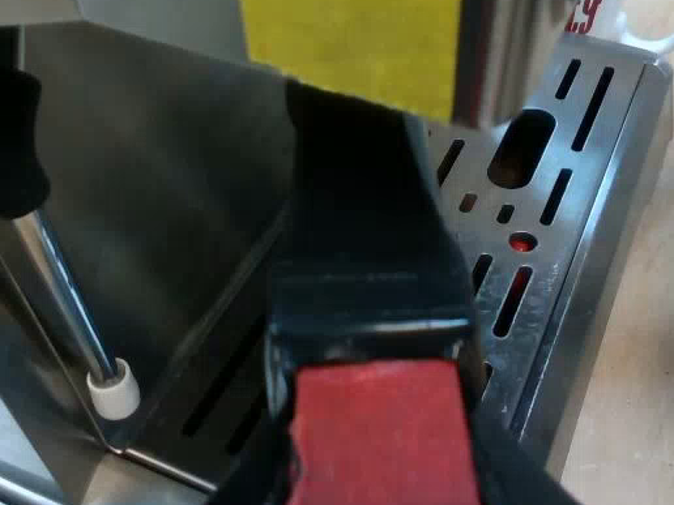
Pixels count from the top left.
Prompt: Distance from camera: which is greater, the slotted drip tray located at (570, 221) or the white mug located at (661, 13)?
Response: the white mug

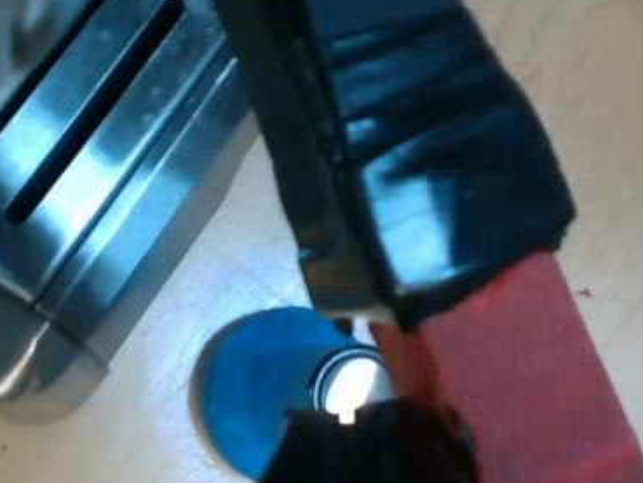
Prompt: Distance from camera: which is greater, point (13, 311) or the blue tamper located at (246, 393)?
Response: the blue tamper located at (246, 393)

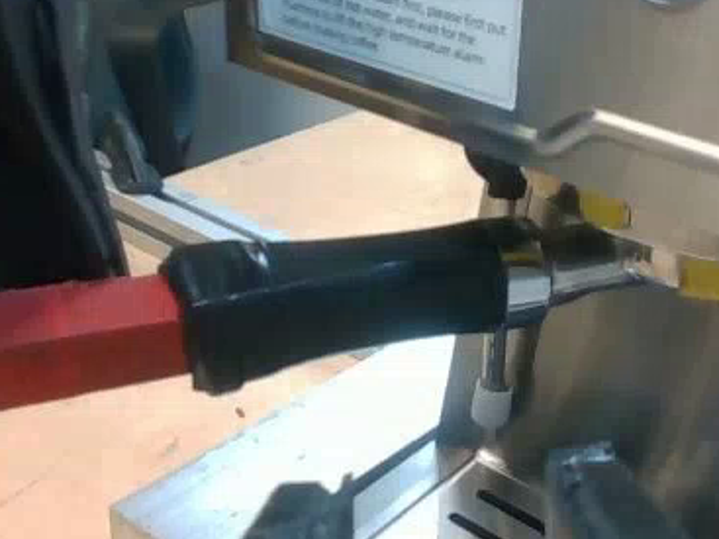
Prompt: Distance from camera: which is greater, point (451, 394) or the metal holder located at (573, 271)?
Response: point (451, 394)

